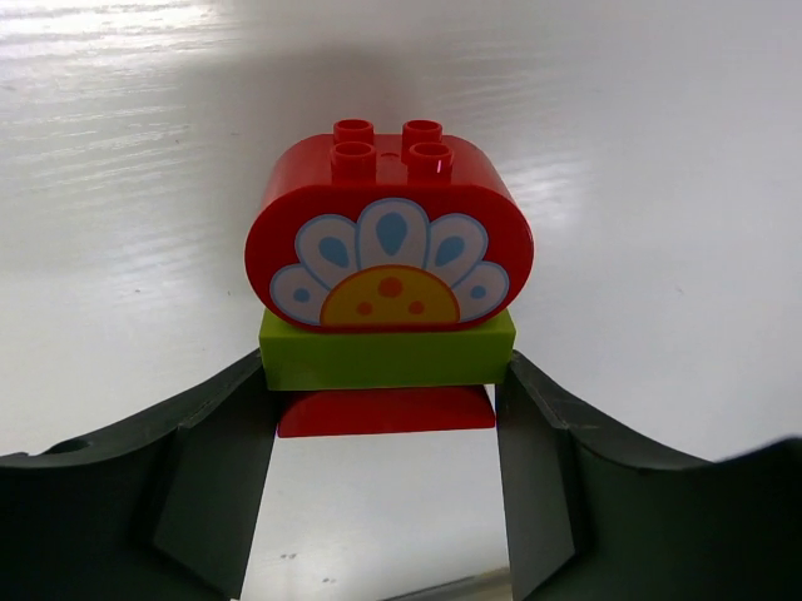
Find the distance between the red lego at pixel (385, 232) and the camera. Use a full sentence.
From the viewpoint of this photo, the red lego at pixel (385, 232) is 0.102 m away.

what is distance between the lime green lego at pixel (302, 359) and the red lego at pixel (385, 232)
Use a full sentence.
The direct distance between the lime green lego at pixel (302, 359) and the red lego at pixel (385, 232) works out to 0.041 m.

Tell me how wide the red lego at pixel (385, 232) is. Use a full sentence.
The physical width of the red lego at pixel (385, 232) comes out to 0.056 m.

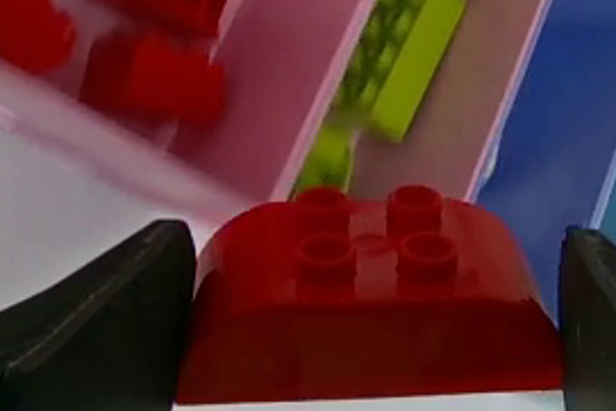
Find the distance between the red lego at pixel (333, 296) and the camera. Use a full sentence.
From the viewpoint of this photo, the red lego at pixel (333, 296) is 0.132 m away.

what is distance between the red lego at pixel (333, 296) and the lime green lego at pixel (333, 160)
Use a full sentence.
The direct distance between the red lego at pixel (333, 296) and the lime green lego at pixel (333, 160) works out to 0.196 m.

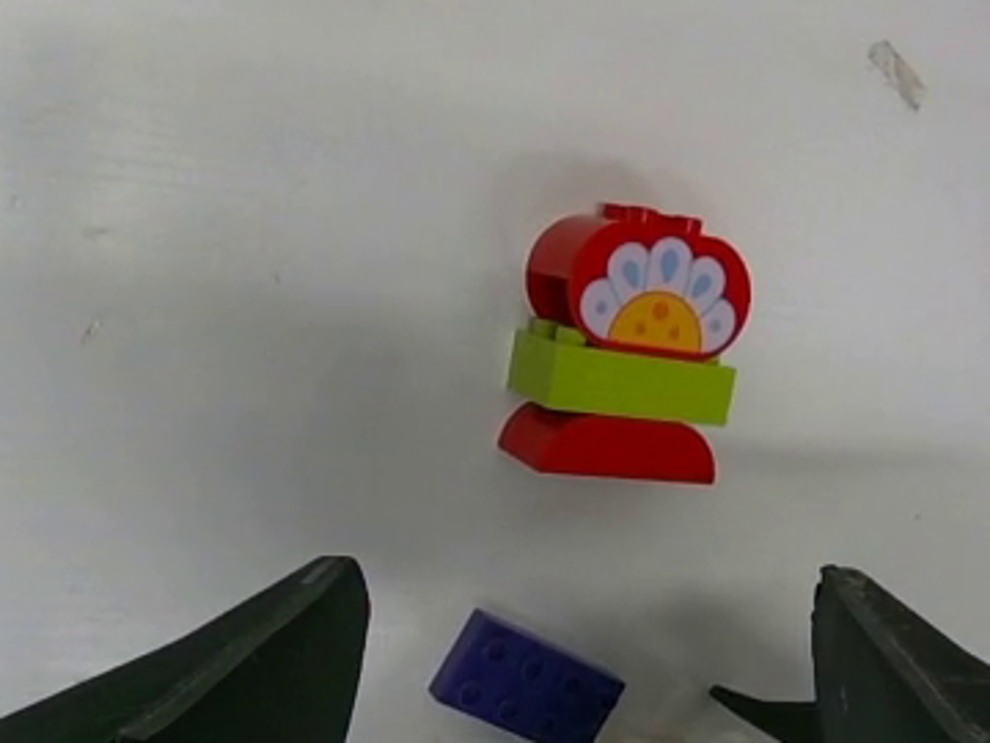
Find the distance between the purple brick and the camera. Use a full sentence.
From the viewpoint of this photo, the purple brick is 0.357 m away.

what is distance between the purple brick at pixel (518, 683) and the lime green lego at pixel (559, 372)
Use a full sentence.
The direct distance between the purple brick at pixel (518, 683) and the lime green lego at pixel (559, 372) works out to 0.110 m.

